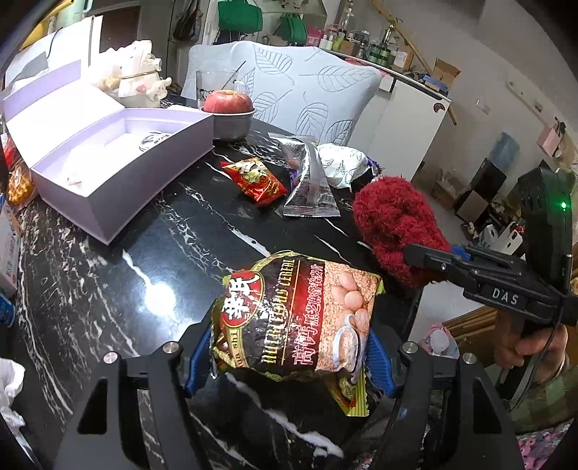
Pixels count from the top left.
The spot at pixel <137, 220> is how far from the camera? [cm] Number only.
19.3
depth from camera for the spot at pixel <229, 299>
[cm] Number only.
8.5
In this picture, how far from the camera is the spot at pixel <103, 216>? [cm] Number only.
14.9
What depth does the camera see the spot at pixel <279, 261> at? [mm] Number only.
99
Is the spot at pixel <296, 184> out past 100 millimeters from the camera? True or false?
true
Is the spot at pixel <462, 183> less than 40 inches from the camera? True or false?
false
